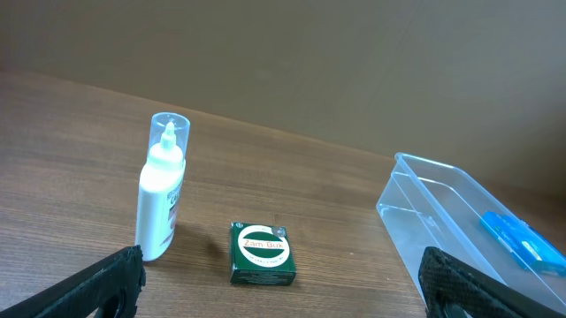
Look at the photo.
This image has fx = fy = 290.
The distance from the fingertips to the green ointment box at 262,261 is 20.0 centimetres.
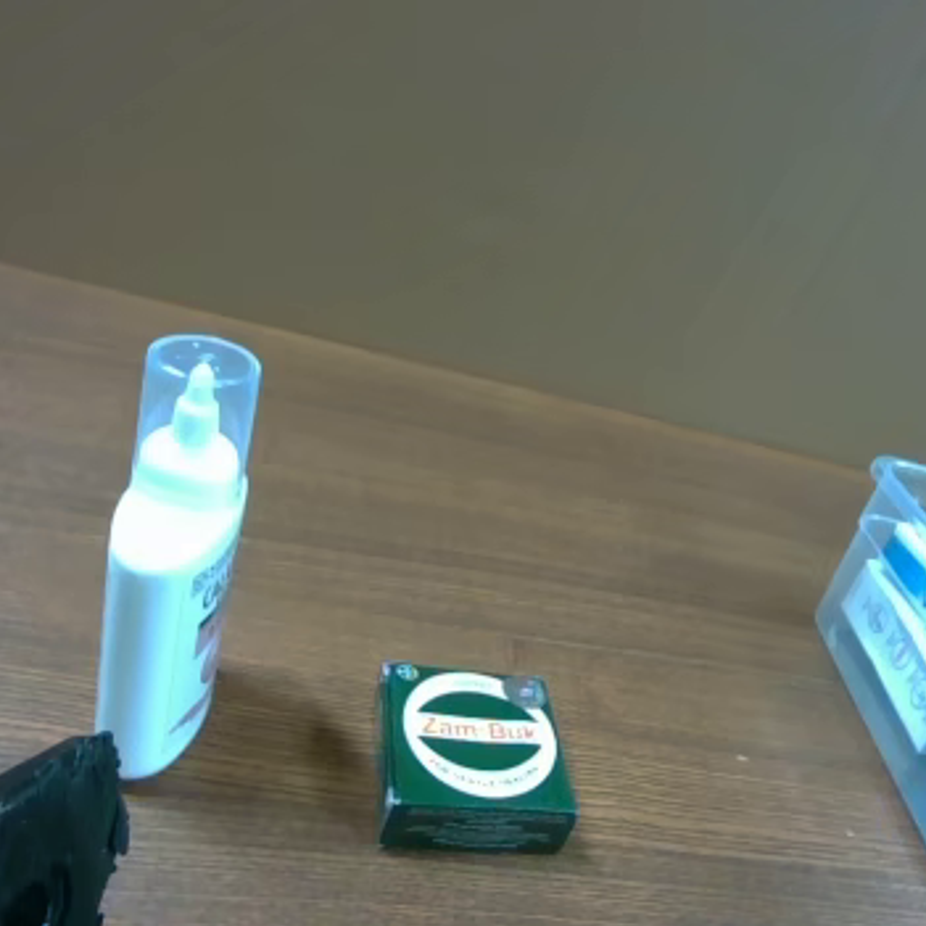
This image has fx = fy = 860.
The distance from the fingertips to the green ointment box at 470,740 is 20.9 centimetres.
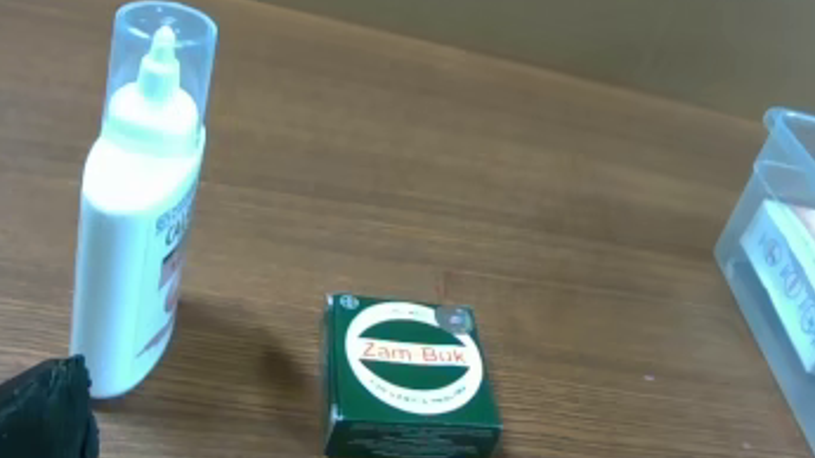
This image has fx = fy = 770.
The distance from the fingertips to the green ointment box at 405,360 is 20.8 centimetres.
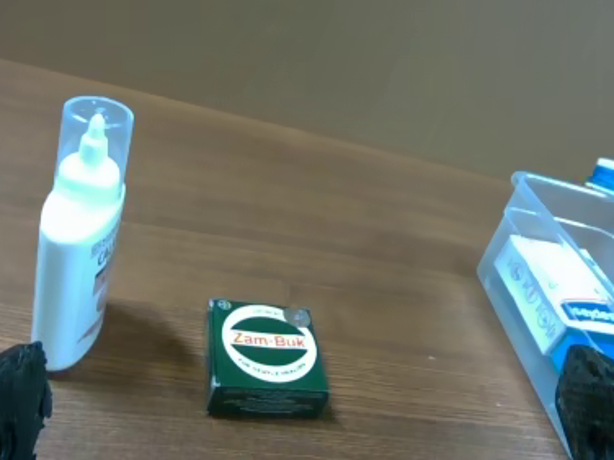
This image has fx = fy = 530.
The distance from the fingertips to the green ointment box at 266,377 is 19.8 centimetres.
